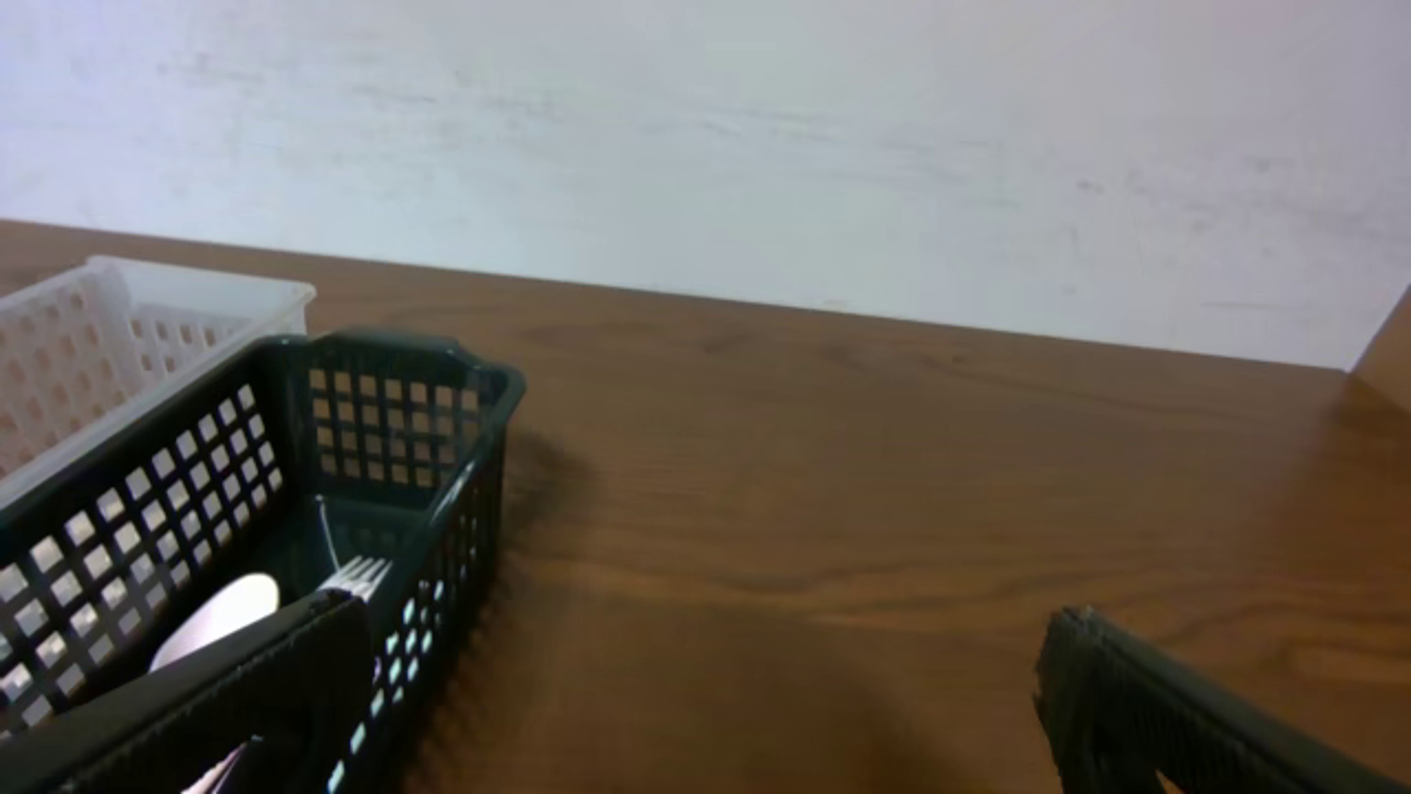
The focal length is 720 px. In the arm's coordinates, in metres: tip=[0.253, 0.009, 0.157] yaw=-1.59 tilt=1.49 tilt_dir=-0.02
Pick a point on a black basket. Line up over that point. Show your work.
Black basket: pixel (316, 462)
Going straight down, the gripper lands: below the picture
Offset right in the picture ≈ -0.177 m
Offset up in the picture ≈ 0.212 m
Picture right, in the arm's axes = (cos(yaw), sin(yaw)) = (cos(-1.59), sin(-1.59)) = (-0.019, -1.000)
Picture up, in the arm's axes = (-sin(yaw), cos(yaw)) = (1.000, -0.019)
Move = offset right × picture right + offset up × picture up = -0.177 × (-0.019, -1.000) + 0.212 × (1.000, -0.019) = (0.215, 0.173) m
Goal = tip + move = (0.253, 0.009) + (0.215, 0.173) = (0.468, 0.182) m
Length of the move = √(0.215² + 0.173²) = 0.276 m
Lined up already (within 0.02 m)? 0.276 ≥ 0.02, so no
